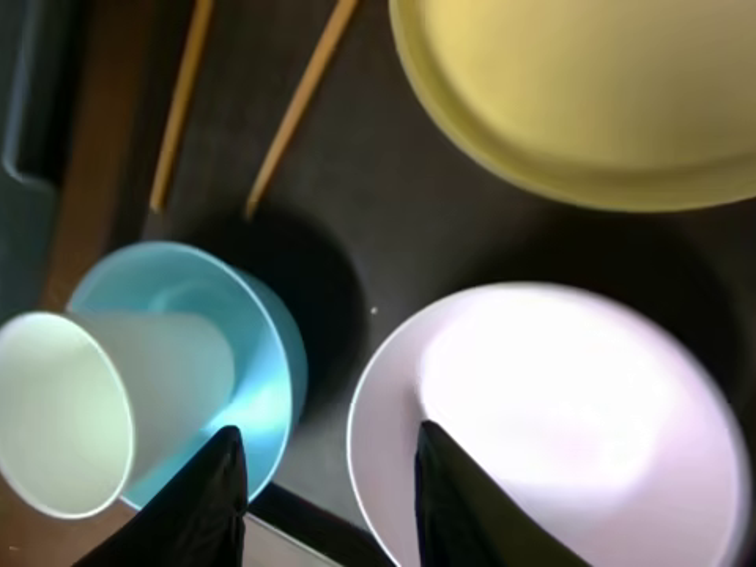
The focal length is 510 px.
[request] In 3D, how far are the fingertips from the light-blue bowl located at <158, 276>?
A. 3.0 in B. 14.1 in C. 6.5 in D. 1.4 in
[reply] C
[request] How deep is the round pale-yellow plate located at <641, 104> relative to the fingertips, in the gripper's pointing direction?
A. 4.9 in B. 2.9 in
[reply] A
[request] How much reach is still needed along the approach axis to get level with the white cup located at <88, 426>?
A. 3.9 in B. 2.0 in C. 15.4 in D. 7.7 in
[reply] A
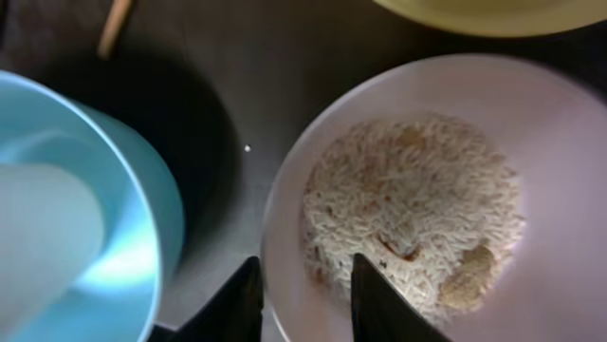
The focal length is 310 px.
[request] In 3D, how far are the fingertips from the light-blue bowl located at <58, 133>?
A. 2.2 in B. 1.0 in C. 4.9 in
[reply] C
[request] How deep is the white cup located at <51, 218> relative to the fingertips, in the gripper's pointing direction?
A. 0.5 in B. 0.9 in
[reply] B
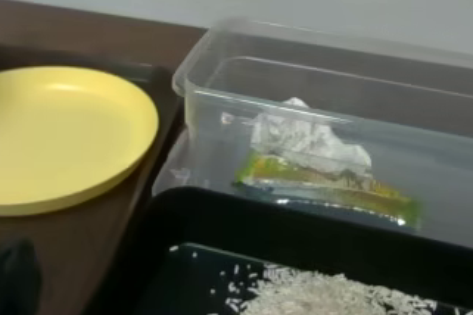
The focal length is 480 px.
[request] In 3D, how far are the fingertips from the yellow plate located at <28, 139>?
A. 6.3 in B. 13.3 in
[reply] B
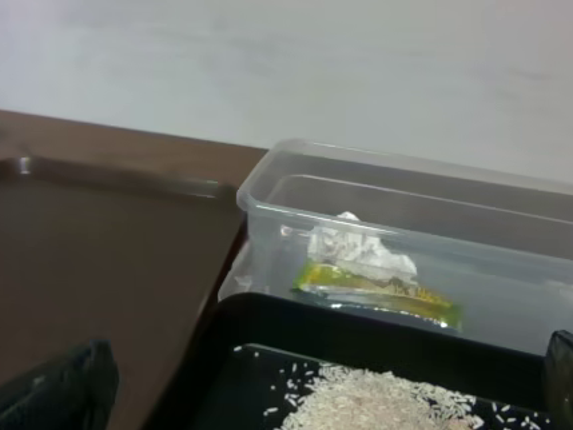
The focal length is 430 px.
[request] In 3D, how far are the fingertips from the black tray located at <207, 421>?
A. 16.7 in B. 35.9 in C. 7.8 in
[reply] C
